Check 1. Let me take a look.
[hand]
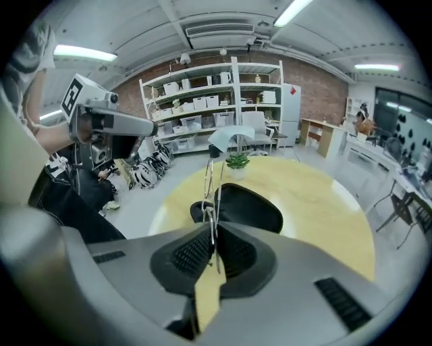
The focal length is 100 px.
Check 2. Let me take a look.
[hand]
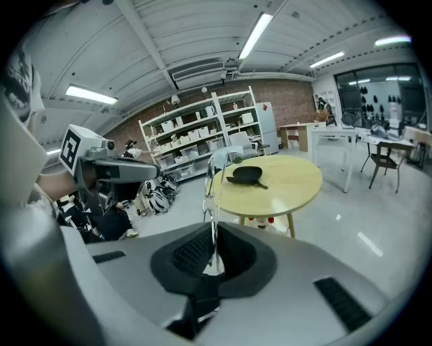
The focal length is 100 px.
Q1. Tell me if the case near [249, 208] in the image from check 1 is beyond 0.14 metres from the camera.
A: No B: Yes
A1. B

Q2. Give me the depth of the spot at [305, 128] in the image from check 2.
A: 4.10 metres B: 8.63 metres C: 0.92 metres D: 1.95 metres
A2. D

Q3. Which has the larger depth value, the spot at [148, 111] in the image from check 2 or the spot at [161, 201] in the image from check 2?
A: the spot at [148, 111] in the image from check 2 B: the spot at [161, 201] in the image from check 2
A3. A

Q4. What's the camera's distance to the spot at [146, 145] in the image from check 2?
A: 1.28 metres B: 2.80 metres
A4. B

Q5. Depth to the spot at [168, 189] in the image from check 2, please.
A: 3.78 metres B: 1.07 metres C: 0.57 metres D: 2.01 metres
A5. D

